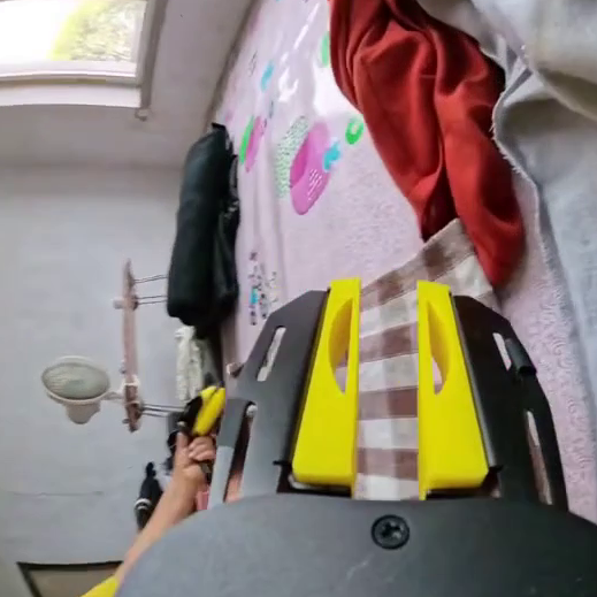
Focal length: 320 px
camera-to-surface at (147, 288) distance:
67.2 inches
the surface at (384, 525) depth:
1.8 inches
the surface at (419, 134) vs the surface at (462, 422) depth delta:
5.9 inches
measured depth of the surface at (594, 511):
4.9 inches
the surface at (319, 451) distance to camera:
2.5 inches
